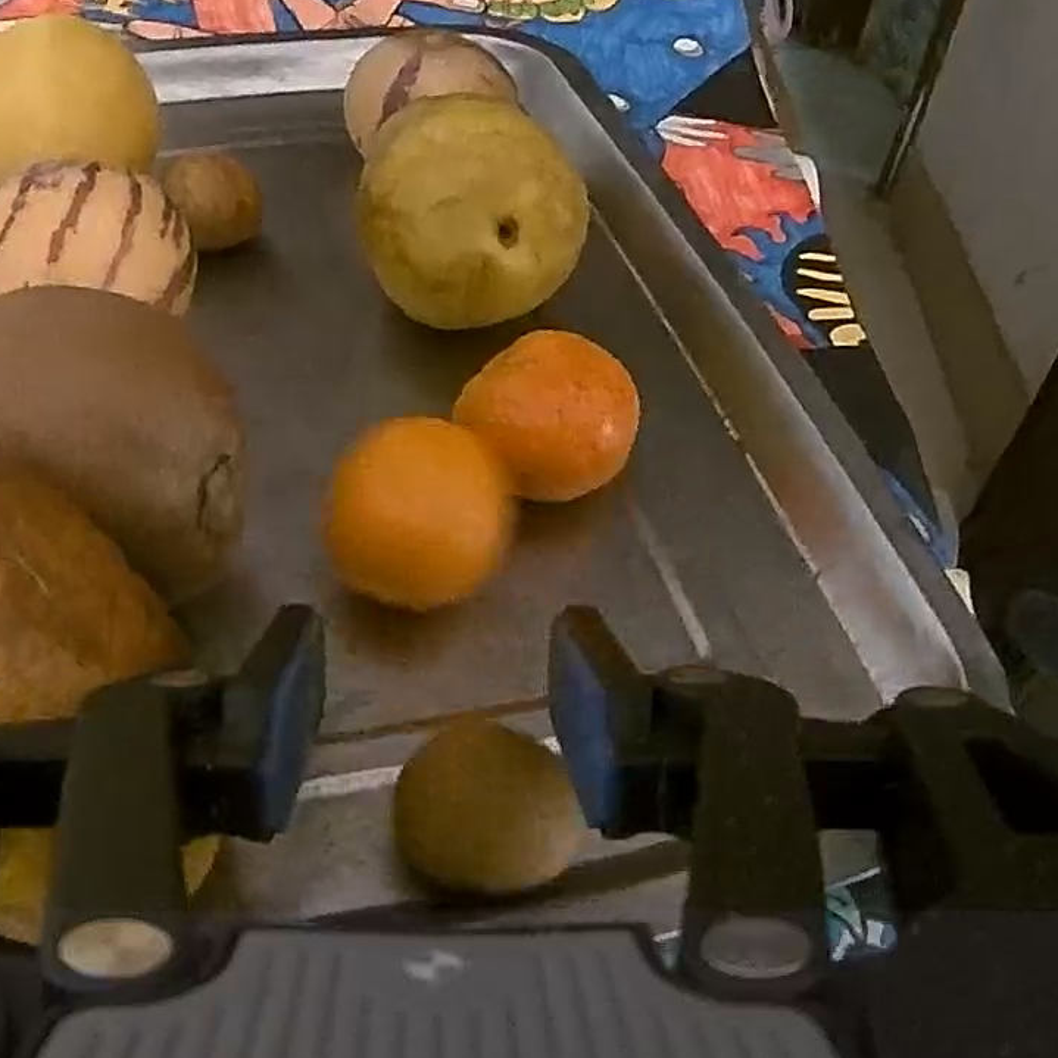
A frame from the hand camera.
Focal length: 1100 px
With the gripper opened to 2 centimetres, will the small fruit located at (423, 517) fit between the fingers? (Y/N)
N
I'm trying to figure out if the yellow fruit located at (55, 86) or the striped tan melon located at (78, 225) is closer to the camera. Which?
the striped tan melon
